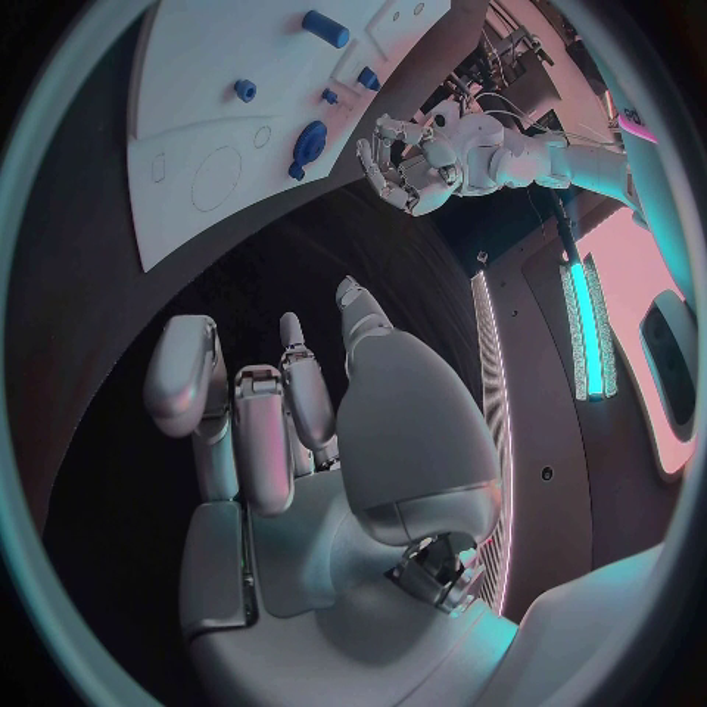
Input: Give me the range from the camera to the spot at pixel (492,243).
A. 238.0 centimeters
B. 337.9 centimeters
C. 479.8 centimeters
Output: A
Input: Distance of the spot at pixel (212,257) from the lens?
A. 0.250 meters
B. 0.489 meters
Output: A
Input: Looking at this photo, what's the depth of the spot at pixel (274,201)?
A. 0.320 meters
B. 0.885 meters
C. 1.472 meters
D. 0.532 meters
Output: A
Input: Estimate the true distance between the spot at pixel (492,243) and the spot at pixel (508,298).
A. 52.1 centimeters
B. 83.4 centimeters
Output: B
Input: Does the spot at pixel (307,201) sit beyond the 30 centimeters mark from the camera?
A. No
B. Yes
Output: B
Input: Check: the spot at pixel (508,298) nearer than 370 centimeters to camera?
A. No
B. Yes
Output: B
